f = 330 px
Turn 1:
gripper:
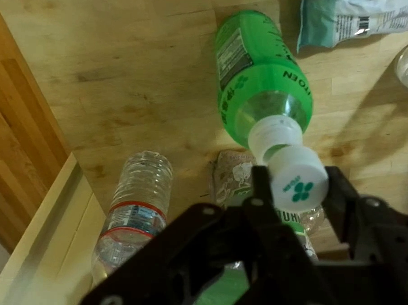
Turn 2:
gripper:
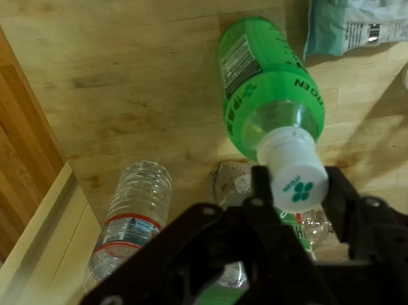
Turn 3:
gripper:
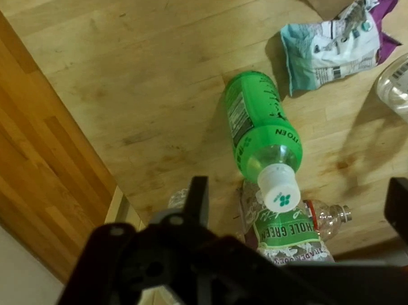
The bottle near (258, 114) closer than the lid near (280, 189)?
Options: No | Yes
No

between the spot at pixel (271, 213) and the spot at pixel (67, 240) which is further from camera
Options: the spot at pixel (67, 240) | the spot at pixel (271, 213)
the spot at pixel (67, 240)

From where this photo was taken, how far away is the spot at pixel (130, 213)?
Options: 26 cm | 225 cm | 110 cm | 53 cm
110 cm

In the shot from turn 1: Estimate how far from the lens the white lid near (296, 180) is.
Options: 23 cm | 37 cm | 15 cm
15 cm

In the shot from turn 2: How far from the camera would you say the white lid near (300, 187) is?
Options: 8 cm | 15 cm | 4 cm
15 cm

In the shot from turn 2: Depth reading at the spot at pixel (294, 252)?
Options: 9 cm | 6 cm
9 cm

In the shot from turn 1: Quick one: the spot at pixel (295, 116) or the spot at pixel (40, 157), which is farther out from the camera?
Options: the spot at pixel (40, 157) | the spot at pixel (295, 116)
the spot at pixel (40, 157)

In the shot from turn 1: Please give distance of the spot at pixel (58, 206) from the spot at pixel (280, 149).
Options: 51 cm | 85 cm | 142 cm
85 cm

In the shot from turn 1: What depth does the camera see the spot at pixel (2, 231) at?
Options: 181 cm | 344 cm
181 cm

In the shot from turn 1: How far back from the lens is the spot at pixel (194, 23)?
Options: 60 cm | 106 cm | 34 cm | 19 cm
34 cm

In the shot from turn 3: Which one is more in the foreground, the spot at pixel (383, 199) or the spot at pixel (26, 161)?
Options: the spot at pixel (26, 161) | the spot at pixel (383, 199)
the spot at pixel (383, 199)

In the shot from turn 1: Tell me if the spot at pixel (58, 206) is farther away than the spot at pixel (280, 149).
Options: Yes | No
Yes

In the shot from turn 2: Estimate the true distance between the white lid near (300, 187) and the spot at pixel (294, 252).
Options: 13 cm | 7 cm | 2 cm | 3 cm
7 cm

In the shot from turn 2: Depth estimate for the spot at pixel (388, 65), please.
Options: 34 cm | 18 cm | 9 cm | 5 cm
34 cm

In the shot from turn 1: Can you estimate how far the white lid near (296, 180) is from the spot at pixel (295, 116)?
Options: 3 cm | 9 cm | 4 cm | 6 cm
6 cm

